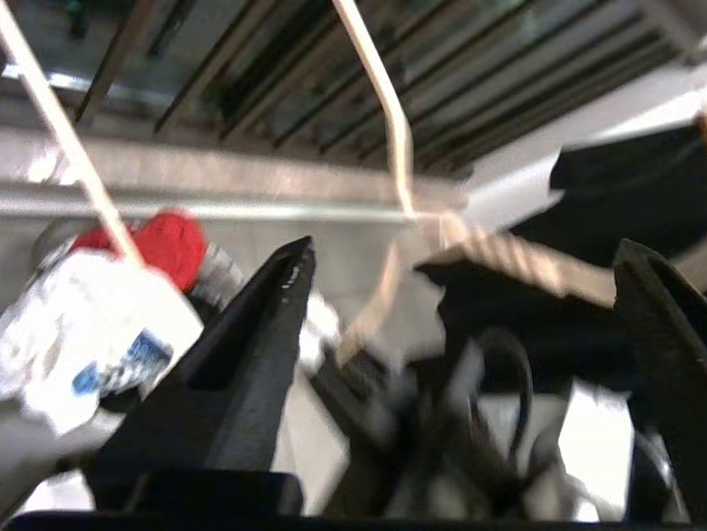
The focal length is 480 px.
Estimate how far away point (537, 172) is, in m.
1.520
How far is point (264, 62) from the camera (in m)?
0.858
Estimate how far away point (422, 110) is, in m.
1.142
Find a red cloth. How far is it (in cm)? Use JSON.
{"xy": [171, 237], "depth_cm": 88.2}
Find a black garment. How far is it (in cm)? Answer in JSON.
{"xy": [637, 182], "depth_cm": 76.1}
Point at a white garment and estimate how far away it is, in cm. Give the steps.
Position in the image: (99, 327)
Edge pixels: (26, 288), (130, 385)
Apparent size = sqrt((130 - 26)^2 + (385 - 288)^2) = 142 px
Actual size ≈ 21.1 cm
Depth = focal length * actual size / apparent size = 480 * 21.1 / 142 = 71.3 cm
